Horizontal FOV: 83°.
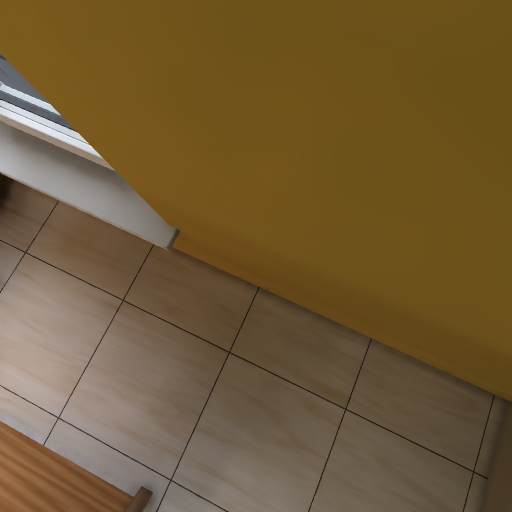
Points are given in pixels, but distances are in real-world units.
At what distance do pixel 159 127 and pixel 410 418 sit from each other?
131.3cm

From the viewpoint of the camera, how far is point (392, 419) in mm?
1106

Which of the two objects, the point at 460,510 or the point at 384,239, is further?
the point at 460,510

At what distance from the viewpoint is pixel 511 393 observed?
0.891 metres

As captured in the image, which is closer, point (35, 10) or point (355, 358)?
point (35, 10)

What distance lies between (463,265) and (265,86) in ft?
0.756

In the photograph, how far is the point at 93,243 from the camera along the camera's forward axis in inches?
50.36

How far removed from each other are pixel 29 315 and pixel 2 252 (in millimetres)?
322

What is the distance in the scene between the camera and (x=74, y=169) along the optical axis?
2.602ft

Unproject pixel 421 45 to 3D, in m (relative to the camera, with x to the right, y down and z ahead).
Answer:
(0.064, -0.081, 0.110)

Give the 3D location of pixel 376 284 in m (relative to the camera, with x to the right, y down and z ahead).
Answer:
(0.182, 0.043, 0.434)

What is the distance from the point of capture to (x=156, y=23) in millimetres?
156

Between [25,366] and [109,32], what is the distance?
143.3 centimetres

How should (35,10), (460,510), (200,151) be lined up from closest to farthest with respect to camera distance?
(35,10) < (200,151) < (460,510)

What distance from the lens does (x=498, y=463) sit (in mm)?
1046

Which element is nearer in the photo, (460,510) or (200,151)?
(200,151)

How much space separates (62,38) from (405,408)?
1.377 m

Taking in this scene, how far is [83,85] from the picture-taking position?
25.7 centimetres

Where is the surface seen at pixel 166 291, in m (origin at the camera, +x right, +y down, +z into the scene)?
(-0.382, 0.152, 1.228)

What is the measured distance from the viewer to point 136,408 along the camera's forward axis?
3.710ft

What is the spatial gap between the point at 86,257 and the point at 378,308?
121.0 cm

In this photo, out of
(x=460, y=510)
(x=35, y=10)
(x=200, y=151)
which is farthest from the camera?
(x=460, y=510)

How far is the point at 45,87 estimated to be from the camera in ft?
0.970
